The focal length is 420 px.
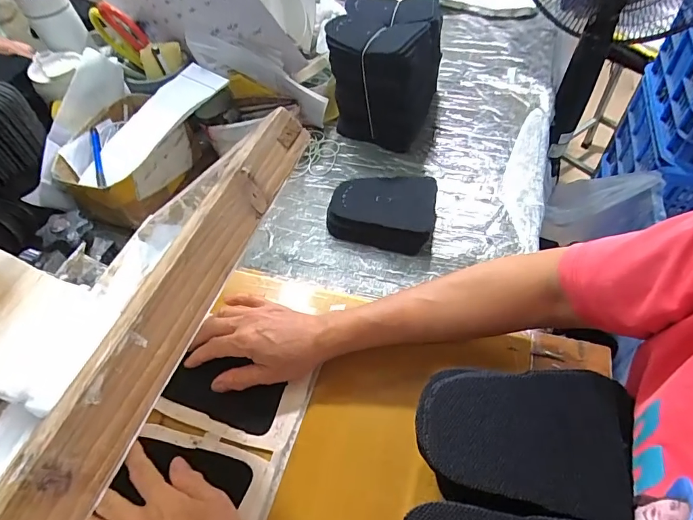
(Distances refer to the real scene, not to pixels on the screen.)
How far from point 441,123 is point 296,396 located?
50.5cm

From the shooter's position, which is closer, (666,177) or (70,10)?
(70,10)

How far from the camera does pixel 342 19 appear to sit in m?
0.614

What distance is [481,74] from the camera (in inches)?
30.16

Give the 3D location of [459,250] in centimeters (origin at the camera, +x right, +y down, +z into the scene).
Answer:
(15.0, -1.3, 54.5)

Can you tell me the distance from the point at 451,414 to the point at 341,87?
50.5 centimetres

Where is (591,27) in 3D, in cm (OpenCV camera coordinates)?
(41.7, -39.4, 68.6)

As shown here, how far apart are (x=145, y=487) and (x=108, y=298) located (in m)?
0.173

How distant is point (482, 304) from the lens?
1.215 ft

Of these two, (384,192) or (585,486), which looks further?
(384,192)

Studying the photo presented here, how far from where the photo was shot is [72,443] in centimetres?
18.3

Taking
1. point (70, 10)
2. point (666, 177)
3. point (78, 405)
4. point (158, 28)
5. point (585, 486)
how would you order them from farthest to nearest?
point (666, 177)
point (158, 28)
point (70, 10)
point (585, 486)
point (78, 405)

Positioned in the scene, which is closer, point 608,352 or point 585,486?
point 585,486

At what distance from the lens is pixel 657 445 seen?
222 millimetres

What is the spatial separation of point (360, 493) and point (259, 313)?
0.602 feet

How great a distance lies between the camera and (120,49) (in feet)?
2.387

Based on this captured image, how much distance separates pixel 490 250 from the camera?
0.537 meters

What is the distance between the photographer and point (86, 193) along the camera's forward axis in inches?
23.33

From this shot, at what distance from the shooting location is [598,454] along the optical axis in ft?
0.938

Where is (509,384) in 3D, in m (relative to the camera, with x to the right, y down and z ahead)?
(0.127, 0.097, 0.320)

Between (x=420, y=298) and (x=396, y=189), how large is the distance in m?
0.222

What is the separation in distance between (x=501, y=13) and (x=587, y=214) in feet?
1.523

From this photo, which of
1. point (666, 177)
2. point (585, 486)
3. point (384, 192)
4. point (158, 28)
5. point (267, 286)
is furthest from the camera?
point (666, 177)
